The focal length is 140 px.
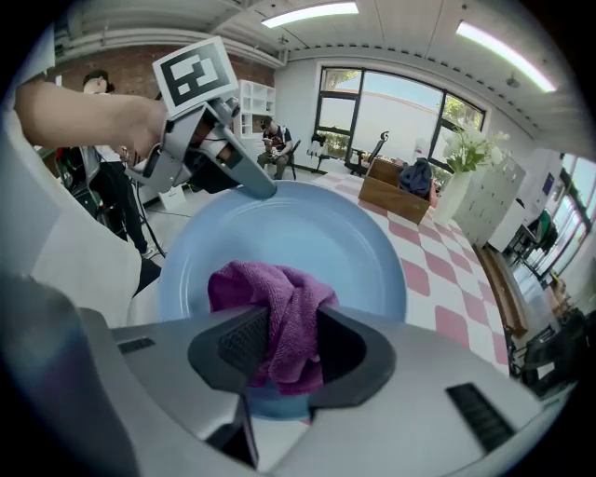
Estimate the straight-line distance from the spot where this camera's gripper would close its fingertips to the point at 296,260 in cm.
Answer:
7.0

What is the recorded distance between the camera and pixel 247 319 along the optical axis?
7.3 cm

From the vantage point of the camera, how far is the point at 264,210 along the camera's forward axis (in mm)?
182

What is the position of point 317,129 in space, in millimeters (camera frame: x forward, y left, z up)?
(2883, -518, 2498)

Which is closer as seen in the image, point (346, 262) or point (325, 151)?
point (346, 262)

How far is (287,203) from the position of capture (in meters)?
0.190

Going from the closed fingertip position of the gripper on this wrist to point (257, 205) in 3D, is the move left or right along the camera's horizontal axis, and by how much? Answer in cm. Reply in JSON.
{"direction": "left", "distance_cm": 4.3}

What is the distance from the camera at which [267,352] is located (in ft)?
0.289

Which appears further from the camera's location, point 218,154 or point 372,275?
point 372,275

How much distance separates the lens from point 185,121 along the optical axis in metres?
0.080

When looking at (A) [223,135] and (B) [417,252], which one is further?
(B) [417,252]

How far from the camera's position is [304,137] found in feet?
9.652

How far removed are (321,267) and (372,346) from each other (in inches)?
4.79

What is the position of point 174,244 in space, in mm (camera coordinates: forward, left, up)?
(128, 135, -11)

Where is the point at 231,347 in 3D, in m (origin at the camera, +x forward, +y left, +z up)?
(0.057, 0.033, -0.057)

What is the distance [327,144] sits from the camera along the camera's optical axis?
2.966 metres

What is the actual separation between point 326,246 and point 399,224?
0.259 meters

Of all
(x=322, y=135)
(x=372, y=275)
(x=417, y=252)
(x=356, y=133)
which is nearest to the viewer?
(x=372, y=275)

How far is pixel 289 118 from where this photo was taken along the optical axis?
110.50 inches

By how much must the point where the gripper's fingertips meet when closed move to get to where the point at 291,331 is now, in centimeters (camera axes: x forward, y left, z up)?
(-2.2, -0.4, -1.3)

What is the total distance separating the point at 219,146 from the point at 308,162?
3582 mm

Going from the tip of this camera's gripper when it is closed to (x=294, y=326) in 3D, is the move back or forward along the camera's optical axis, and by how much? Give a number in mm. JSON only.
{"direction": "back", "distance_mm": 20}

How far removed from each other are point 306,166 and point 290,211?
356.8 centimetres

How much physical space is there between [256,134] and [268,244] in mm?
3281

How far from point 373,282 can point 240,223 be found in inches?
7.00

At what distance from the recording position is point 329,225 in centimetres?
17.9

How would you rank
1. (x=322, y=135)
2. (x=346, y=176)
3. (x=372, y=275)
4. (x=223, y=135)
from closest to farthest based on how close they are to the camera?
(x=223, y=135), (x=372, y=275), (x=346, y=176), (x=322, y=135)
